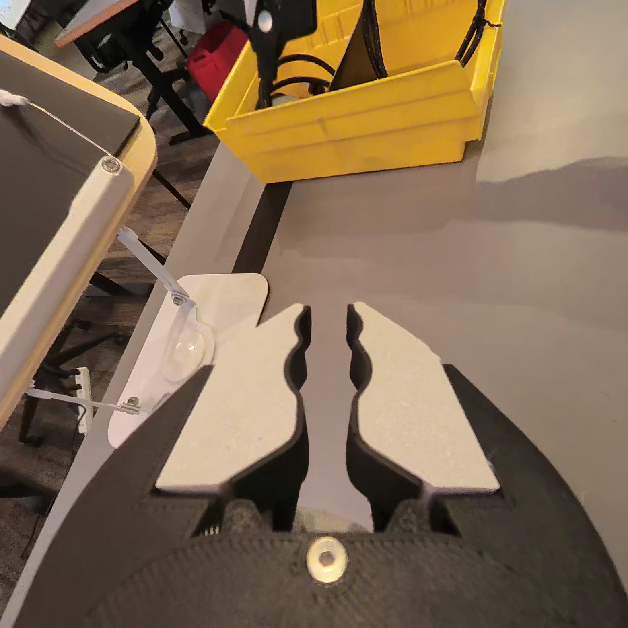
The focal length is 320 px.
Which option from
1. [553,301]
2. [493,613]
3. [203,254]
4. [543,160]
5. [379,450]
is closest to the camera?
[493,613]

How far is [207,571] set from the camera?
4.6 centimetres

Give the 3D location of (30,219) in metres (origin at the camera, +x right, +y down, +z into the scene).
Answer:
(-0.195, -0.064, 0.240)

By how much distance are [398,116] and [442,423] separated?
1.049 ft

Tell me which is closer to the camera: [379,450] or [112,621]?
[112,621]

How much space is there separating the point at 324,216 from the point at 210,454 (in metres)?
0.359

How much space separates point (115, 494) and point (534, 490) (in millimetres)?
80

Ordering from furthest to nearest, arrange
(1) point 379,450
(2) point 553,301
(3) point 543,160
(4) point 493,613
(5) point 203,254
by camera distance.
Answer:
(5) point 203,254, (3) point 543,160, (2) point 553,301, (1) point 379,450, (4) point 493,613

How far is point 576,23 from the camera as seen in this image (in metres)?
0.360

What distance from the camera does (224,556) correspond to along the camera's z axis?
4.8 centimetres

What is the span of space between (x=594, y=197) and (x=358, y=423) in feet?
1.046

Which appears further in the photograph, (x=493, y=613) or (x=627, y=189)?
(x=627, y=189)

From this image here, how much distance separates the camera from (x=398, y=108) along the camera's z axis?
0.989 feet

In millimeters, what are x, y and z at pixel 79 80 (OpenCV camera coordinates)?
(-190, -189, 289)

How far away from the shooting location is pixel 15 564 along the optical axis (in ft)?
4.362

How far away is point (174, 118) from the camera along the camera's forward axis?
2.745 m

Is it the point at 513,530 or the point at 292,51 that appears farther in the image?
the point at 292,51

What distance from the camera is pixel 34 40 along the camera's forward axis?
5003 millimetres

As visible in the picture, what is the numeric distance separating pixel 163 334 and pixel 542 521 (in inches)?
16.97

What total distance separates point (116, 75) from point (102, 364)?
3.941 meters

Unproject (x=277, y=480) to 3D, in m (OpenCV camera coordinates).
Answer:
(-0.008, 0.036, 0.067)

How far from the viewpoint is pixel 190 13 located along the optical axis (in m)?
2.862

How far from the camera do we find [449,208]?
32.3cm
